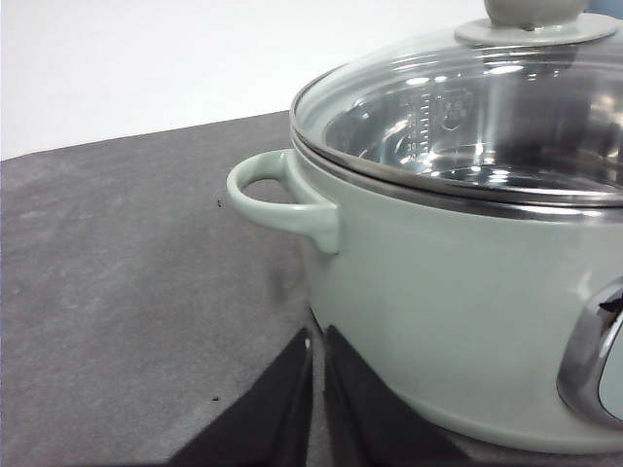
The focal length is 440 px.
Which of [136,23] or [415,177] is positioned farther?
[136,23]

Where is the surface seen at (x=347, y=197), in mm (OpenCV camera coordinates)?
(9, -14, 178)

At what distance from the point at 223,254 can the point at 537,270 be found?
292 millimetres

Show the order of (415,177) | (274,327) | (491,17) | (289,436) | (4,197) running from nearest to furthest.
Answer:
(289,436) < (415,177) < (491,17) < (274,327) < (4,197)

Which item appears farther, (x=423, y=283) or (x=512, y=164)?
(x=512, y=164)

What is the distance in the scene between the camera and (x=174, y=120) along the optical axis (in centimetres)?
70.1

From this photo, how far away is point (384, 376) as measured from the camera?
211 mm

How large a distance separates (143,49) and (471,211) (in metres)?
0.638

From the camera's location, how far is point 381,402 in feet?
0.281

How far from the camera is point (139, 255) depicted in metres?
0.402

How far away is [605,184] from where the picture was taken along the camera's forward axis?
311mm

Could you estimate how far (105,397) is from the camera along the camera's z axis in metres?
0.271

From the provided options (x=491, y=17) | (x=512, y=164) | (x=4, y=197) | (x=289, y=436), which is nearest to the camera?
(x=289, y=436)

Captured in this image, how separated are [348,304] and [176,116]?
588 millimetres

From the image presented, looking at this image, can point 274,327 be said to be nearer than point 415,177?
No

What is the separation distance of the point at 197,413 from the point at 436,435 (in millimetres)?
213

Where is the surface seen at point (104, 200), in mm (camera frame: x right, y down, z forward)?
(-252, -37, 510)

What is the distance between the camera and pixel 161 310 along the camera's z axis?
1.094 feet

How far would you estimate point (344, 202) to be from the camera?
180 millimetres

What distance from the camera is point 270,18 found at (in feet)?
2.162

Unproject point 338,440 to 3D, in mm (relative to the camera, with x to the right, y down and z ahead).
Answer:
(3, 45, 96)

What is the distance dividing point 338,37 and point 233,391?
0.594 metres

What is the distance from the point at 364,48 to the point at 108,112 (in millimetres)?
410
